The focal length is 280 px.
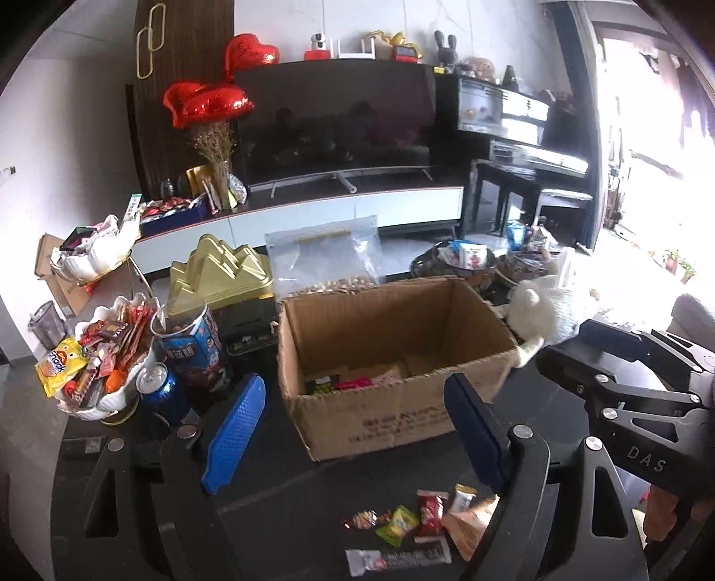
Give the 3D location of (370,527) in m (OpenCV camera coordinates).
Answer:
(0.018, 0.247, 0.229)

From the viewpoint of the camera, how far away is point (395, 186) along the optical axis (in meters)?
1.42

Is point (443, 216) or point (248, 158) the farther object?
point (443, 216)

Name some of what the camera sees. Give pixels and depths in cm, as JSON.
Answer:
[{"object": "cardboard box", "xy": [384, 358], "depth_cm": 42.0}]

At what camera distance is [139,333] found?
322mm

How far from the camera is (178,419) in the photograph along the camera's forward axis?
0.30m

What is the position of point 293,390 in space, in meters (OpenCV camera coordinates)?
(-0.065, 0.094, 0.282)

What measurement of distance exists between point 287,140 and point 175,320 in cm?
133.1

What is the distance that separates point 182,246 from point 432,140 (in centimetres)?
162.2

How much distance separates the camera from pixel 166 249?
1178 millimetres

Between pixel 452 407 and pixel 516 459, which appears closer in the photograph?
pixel 516 459

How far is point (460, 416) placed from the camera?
96mm

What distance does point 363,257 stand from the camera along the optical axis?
0.52 meters

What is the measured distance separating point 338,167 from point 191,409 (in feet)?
5.04

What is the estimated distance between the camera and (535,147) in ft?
3.98

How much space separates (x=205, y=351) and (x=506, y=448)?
0.38 metres

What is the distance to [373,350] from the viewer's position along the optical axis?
405mm

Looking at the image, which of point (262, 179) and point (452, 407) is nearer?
point (452, 407)
